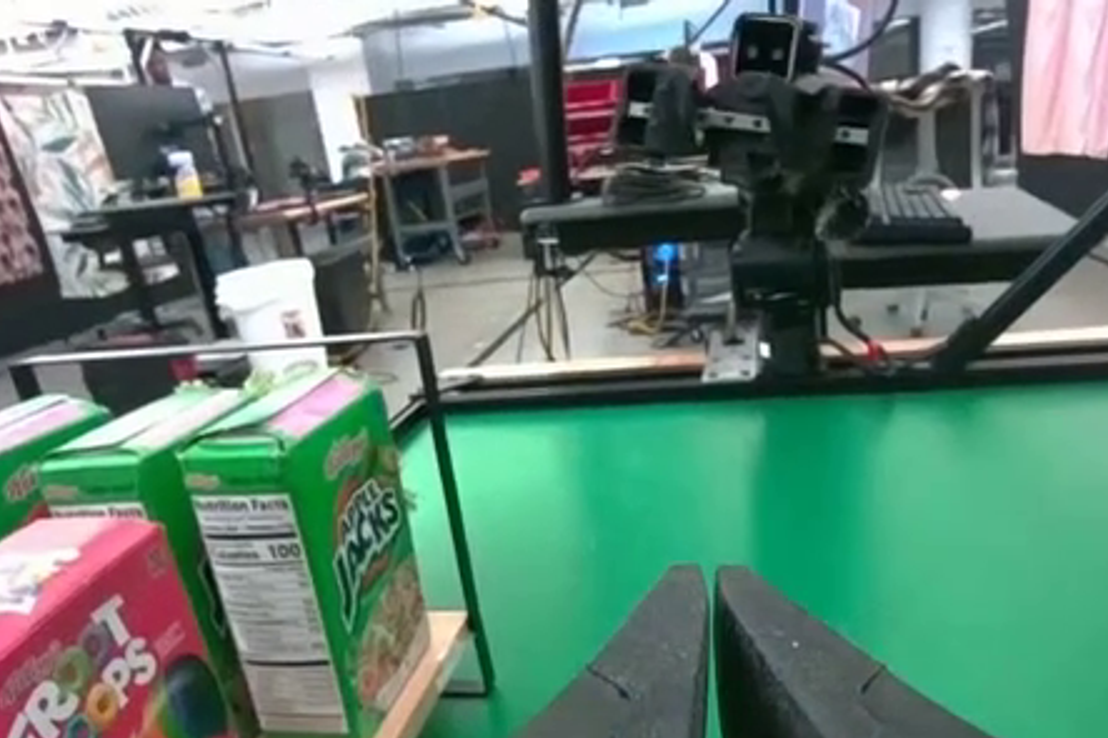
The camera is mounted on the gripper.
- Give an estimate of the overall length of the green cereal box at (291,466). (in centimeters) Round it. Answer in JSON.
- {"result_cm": 13}
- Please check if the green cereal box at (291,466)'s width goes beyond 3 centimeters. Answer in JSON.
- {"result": true}
